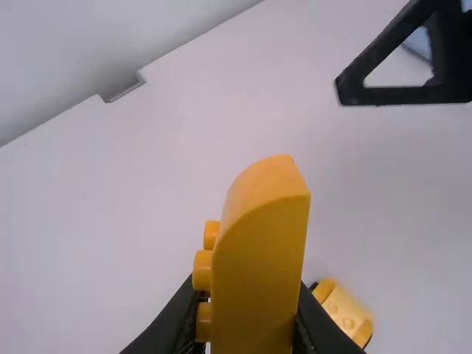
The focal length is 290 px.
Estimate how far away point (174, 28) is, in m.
0.45
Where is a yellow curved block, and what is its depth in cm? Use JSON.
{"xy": [259, 243], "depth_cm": 6.2}
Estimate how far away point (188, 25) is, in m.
0.46
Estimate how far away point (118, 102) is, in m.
0.40
